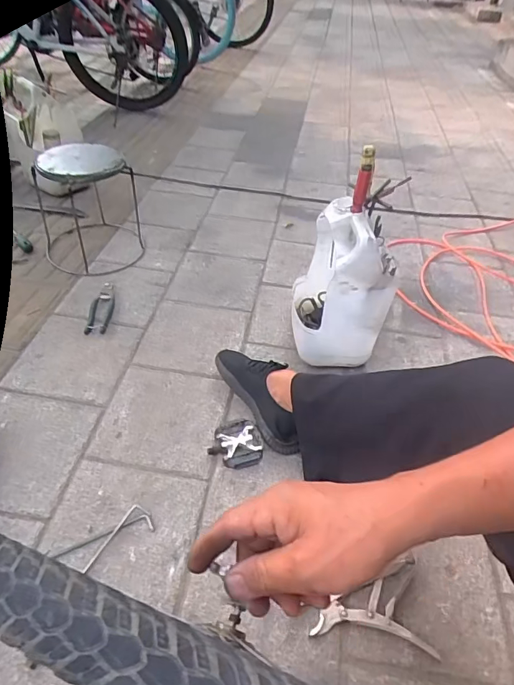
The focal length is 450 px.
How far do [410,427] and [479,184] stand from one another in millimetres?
1619

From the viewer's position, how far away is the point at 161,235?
1377 millimetres

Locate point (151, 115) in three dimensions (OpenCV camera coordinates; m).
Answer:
(-0.484, -1.040, 2.046)

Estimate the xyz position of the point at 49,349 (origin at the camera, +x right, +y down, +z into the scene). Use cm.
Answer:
(-47.5, 1.6, 102.0)

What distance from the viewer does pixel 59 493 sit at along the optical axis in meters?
0.79

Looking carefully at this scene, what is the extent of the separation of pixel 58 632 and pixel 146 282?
1076mm

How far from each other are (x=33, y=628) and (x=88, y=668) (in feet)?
0.11

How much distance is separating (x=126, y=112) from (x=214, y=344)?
143.6 centimetres

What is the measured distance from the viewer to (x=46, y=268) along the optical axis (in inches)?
48.09

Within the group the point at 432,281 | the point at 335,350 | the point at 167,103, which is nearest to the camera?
the point at 335,350

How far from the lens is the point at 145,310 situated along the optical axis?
115.1 centimetres

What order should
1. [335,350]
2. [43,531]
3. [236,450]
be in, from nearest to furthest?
[43,531] < [236,450] < [335,350]

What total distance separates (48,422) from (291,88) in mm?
2132

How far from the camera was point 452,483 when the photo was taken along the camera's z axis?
0.997 feet

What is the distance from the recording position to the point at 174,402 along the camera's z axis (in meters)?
0.95

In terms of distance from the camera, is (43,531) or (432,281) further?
(432,281)

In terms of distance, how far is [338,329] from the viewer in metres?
0.97

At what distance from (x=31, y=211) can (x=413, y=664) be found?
4.885ft

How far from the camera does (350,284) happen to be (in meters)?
0.88

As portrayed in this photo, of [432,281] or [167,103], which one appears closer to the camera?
[432,281]

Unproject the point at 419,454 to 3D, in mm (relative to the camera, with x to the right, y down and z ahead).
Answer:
(211, 145, 578)

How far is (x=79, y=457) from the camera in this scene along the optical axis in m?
0.84

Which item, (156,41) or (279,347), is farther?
(156,41)
